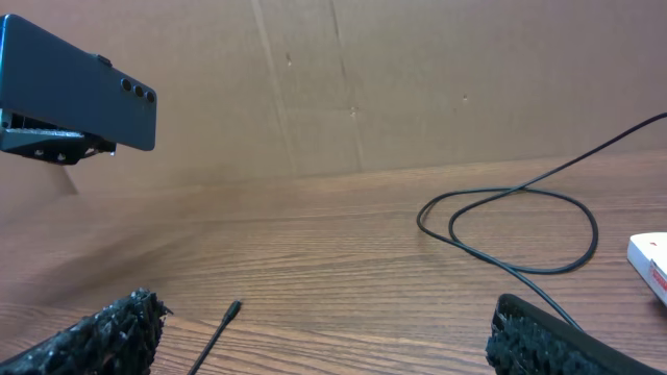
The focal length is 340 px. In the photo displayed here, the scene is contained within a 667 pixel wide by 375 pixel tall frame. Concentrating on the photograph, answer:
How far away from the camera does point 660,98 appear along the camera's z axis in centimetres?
47.7

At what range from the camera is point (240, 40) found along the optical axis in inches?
24.14

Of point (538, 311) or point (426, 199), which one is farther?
point (426, 199)

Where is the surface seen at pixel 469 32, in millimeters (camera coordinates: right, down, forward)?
(210, -232, 508)

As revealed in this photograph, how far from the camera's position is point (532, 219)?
41.6 cm

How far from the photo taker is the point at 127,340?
0.079 metres

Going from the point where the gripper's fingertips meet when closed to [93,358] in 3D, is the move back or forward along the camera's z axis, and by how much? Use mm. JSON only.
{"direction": "back", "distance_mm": 27}

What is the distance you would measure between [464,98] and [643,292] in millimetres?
353

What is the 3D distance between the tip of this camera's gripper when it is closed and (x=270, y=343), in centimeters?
26.6

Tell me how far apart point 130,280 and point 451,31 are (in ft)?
1.965

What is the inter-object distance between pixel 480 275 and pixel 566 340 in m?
0.307

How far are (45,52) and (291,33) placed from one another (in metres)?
0.382

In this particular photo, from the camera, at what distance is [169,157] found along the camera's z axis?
2.573ft

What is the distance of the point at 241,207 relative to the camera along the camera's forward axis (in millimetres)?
624

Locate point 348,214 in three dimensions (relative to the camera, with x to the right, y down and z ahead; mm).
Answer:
(28, 43, 522)

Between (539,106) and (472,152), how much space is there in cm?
12.0

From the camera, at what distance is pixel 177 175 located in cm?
80.1

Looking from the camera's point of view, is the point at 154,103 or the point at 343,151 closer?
the point at 154,103

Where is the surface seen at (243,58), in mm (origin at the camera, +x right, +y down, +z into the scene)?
(-162, -237, 628)

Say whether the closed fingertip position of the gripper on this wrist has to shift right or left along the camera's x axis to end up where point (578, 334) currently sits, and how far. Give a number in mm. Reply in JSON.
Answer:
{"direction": "right", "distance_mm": 52}

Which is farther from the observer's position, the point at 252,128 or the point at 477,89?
the point at 252,128

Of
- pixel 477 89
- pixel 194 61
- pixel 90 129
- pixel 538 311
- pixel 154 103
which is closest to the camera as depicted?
pixel 538 311

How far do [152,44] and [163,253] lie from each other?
16.65 inches

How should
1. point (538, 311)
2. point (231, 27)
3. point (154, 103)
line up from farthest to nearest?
point (231, 27) → point (154, 103) → point (538, 311)

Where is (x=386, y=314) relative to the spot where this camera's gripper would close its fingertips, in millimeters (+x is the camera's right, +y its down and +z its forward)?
(54, 90, 234)

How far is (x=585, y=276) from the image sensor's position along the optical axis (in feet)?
1.046

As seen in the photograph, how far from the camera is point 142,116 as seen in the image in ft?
1.223
